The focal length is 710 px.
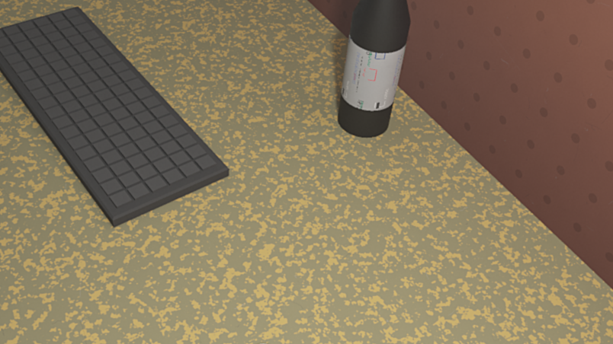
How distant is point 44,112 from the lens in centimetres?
76.8

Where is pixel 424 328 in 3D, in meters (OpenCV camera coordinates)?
(0.104, 0.138, 0.627)

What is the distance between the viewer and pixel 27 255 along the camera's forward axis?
64.8 centimetres

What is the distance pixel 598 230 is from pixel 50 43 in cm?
69.4

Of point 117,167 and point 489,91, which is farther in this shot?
point 489,91

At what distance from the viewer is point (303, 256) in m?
0.673

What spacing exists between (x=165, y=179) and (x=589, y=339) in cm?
42.4

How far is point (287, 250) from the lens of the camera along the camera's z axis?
67.7 cm

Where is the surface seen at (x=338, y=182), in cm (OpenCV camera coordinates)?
(3.3, 1.1, 74.8)

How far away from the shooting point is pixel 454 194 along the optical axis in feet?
2.459

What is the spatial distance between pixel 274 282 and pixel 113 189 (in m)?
0.185

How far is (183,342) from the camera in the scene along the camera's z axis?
1.959ft

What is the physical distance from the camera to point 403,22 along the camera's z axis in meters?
0.710

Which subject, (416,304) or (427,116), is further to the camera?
(427,116)

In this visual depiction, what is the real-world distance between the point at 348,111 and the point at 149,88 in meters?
0.228

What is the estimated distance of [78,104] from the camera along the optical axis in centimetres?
77.7

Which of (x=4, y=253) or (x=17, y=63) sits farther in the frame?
(x=17, y=63)
